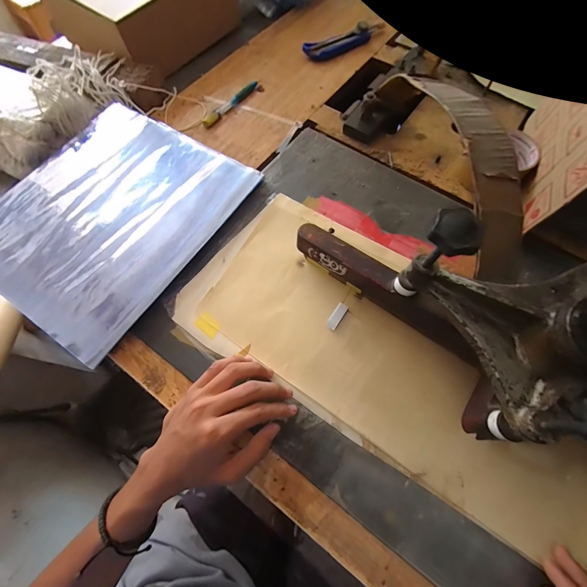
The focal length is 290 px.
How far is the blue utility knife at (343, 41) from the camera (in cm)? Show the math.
Opposite edges: (304, 54), (384, 24)
Real size across the view ≈ 16.2 cm
Size in the image = √((384 - 304)² + (54 - 24)²) = 85 px
Distance from the camera = focal length × real size / size in the image = 290 × 16.2 / 85 = 55.3 cm
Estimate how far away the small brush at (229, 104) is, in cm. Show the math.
Opposite edges: (203, 125), (258, 83)
Real size across the view ≈ 11.7 cm
Size in the image = √((258 - 203)² + (125 - 83)²) = 69 px
Distance from the camera = focal length × real size / size in the image = 290 × 11.7 / 69 = 49.2 cm
